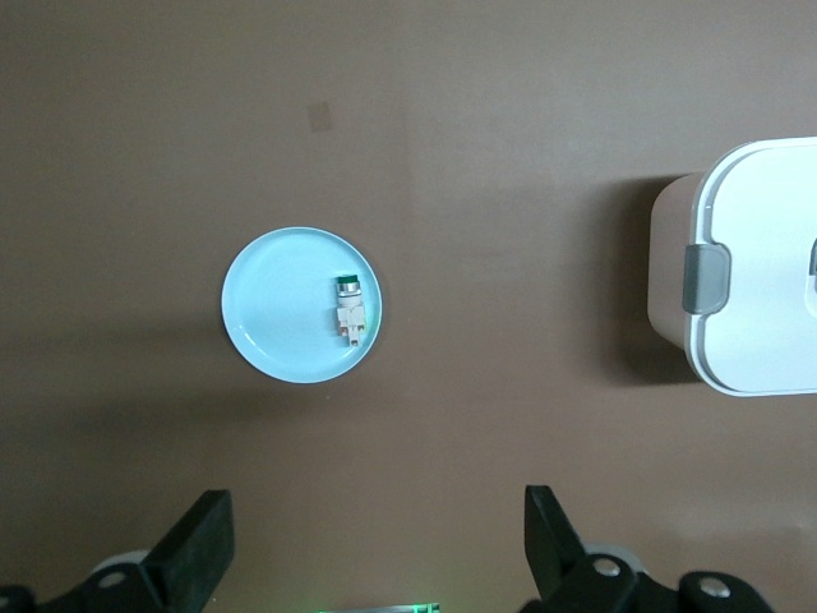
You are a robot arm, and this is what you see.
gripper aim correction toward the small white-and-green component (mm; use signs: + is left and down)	(62, -29)
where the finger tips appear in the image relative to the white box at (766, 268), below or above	below
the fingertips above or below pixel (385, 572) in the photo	above
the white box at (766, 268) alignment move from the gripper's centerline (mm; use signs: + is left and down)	(-333, -77)
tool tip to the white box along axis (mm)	292
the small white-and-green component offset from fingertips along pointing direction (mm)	400
